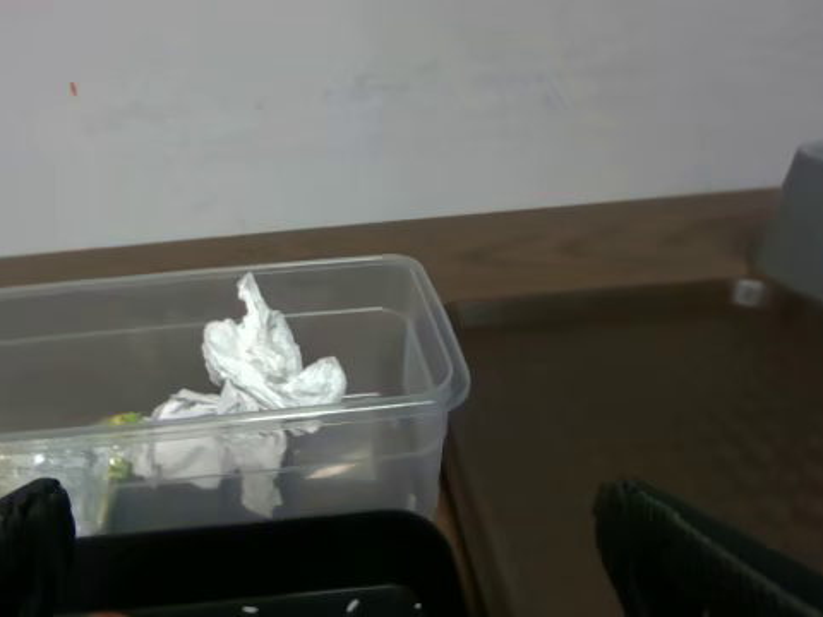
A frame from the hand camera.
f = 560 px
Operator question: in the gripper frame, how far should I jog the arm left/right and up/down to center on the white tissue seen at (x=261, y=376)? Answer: left: 3.6 centimetres and down: 8.6 centimetres
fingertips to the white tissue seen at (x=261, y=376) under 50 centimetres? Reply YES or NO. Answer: YES
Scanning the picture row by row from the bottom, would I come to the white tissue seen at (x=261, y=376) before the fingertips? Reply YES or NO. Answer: NO
